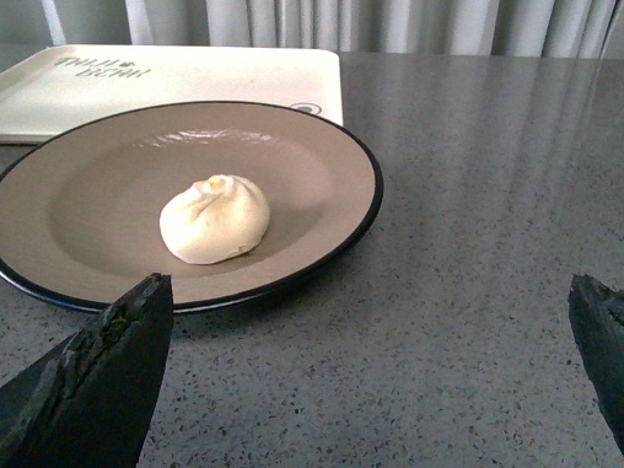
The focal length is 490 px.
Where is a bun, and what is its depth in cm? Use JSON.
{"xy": [215, 218], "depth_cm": 24.7}
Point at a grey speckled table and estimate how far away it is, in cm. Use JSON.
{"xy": [517, 198], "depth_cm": 37.0}
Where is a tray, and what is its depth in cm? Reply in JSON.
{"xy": [173, 76], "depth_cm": 58.8}
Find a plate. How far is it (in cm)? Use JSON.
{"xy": [75, 210], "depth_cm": 29.1}
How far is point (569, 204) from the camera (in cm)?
36.4
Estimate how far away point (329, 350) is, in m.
0.242
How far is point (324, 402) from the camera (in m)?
0.217
